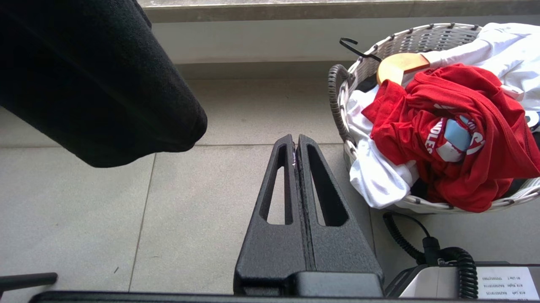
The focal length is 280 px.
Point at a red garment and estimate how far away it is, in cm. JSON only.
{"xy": [452, 91], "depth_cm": 34.5}
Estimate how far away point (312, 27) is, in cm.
69.2
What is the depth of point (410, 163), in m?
0.40
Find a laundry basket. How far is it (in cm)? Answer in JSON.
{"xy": [439, 36], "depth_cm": 52.4}
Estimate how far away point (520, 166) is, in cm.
33.5
